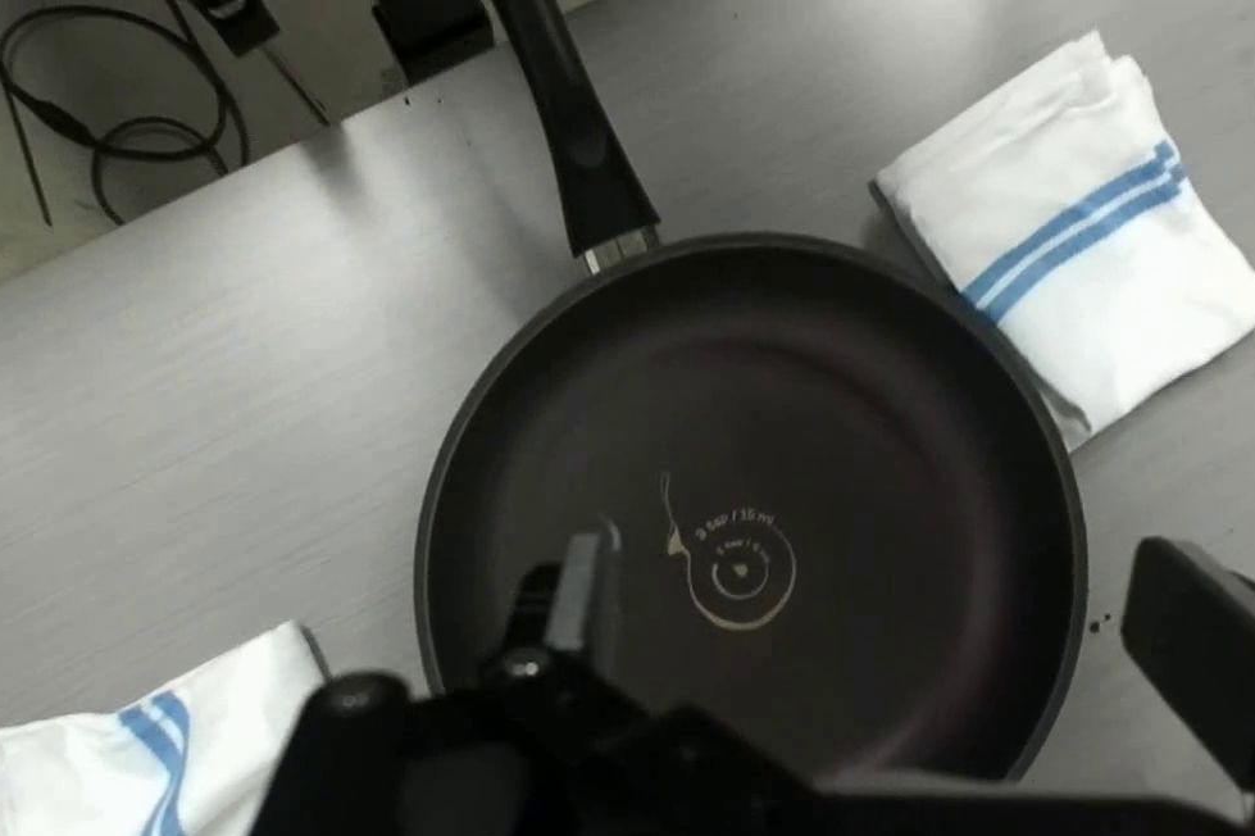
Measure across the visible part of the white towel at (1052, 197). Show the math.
Actual size ≈ 17.2 cm
Edges: (986, 98), (1173, 379)
Apparent size = sqrt((1173 - 986)^2 + (379 - 98)^2) = 338 px
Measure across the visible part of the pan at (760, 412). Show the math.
Actual size ≈ 26.3 cm
Edges: (493, 360), (1061, 445)
Apparent size = sqrt((1061 - 493)^2 + (445 - 360)^2) = 574 px
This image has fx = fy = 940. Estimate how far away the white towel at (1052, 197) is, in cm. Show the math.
Distance from the camera = focal length * actual size / apparent size = 940 * 17.2 / 338 = 47.8 cm
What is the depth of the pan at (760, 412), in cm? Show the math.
Distance from the camera = focal length * actual size / apparent size = 940 * 26.3 / 574 = 43.1 cm
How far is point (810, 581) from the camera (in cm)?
48.1
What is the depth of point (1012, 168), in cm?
47.7
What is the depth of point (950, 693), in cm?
47.9
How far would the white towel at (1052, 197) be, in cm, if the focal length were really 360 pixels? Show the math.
Distance from the camera = focal length * actual size / apparent size = 360 * 17.2 / 338 = 18.3 cm
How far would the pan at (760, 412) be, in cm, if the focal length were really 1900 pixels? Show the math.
Distance from the camera = focal length * actual size / apparent size = 1900 * 26.3 / 574 = 87.1 cm
